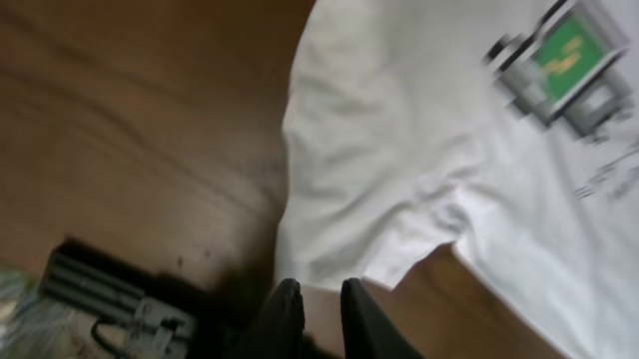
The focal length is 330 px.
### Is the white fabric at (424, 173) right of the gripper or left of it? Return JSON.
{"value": "right"}

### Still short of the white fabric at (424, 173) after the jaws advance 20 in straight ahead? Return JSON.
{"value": false}

